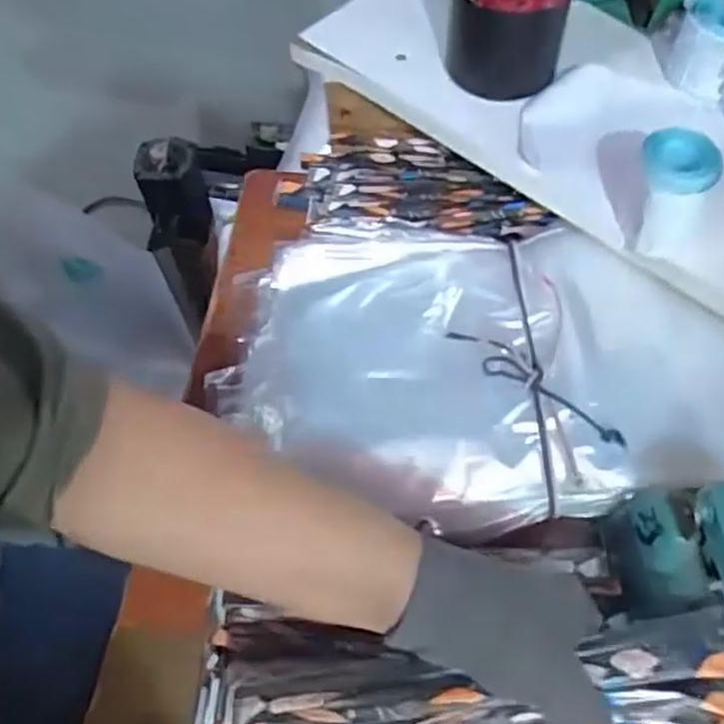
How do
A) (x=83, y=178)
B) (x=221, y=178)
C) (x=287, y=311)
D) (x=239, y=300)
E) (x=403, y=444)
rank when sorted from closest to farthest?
(x=403, y=444) → (x=287, y=311) → (x=239, y=300) → (x=221, y=178) → (x=83, y=178)

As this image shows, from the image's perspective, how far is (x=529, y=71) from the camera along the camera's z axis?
49.5 centimetres

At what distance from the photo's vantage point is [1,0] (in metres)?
1.71

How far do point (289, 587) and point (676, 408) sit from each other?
1.030 ft

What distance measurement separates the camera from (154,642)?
46.1 centimetres

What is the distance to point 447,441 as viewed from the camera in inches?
17.53

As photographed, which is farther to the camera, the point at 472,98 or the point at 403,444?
the point at 472,98

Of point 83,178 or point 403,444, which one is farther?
point 83,178

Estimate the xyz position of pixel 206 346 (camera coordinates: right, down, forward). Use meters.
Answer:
(-0.118, -0.014, 0.575)

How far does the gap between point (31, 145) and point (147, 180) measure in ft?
3.65

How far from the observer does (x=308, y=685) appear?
36.1 centimetres

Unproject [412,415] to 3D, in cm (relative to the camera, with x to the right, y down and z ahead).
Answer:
(3.3, 3.2, 45.6)

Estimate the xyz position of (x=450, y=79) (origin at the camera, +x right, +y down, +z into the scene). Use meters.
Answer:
(0.065, -0.206, 0.517)

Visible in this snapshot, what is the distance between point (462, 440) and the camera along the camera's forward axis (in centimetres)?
44.5

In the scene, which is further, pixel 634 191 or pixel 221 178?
pixel 221 178

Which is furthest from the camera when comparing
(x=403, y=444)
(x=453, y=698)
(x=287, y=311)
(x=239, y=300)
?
(x=239, y=300)

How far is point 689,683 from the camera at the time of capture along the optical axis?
339 mm

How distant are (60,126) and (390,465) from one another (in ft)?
5.30

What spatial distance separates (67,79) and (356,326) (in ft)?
5.04

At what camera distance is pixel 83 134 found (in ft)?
5.69

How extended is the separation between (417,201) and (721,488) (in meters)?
0.31

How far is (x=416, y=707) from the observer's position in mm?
346

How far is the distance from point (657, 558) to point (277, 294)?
0.29 metres
